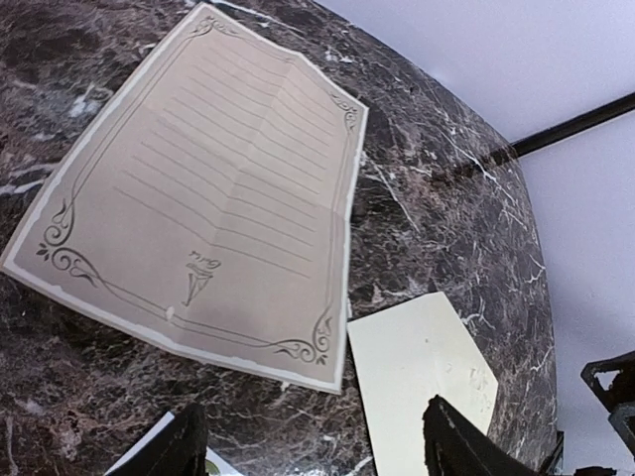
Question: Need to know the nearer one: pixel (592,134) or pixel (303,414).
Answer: pixel (303,414)

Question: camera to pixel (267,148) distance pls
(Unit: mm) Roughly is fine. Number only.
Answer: 238

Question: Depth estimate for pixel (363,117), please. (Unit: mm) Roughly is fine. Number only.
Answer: 300

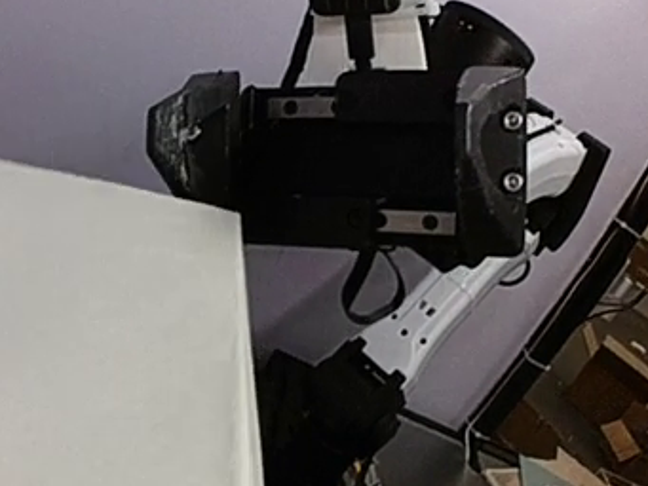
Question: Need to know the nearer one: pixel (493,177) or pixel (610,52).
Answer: pixel (493,177)

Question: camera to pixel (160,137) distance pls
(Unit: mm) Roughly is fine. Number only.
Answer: 186

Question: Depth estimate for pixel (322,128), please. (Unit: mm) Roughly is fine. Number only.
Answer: 258

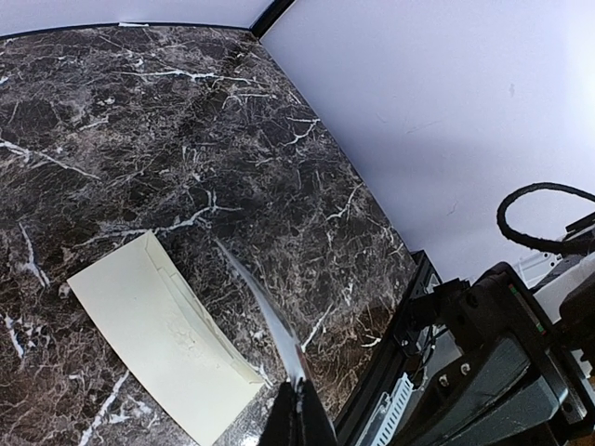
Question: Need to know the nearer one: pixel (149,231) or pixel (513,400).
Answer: pixel (513,400)

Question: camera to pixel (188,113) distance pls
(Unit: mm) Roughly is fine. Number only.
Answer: 446

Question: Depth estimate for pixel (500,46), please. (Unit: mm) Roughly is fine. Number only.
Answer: 483

